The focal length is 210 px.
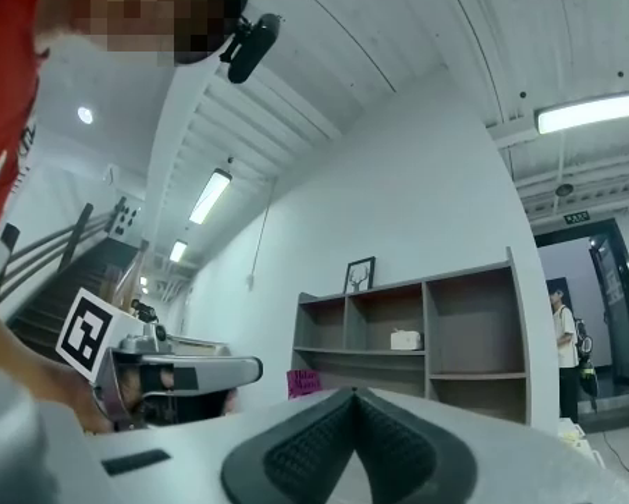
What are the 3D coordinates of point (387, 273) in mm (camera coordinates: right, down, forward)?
(308, 87, 845)

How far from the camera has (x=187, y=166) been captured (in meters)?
2.51

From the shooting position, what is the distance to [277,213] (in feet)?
6.82

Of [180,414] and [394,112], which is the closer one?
[180,414]

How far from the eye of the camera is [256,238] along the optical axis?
7.392ft

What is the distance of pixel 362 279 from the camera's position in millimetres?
905

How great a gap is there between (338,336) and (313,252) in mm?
599

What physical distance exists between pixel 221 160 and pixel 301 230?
161.3 centimetres

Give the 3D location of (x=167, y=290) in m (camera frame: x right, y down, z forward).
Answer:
(-4.234, 0.951, 5.519)

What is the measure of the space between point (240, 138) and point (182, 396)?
2500 mm

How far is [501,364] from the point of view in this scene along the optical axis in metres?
0.39

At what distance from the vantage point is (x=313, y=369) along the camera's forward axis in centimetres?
92.2

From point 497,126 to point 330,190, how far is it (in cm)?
164.0

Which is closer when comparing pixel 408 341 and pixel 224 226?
pixel 408 341

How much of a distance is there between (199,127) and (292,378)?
248.5 cm

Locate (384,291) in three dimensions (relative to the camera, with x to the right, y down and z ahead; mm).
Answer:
(240, 134, 680)

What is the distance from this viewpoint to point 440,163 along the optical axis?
85.7 cm

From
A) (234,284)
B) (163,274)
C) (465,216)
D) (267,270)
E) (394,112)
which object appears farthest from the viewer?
(163,274)

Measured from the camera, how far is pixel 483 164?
2.236 feet

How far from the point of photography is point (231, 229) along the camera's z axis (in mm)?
3357

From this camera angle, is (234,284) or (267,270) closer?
(267,270)

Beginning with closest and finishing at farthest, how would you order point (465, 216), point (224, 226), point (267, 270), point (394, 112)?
point (465, 216) → point (394, 112) → point (267, 270) → point (224, 226)

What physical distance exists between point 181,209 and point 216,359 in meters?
3.90
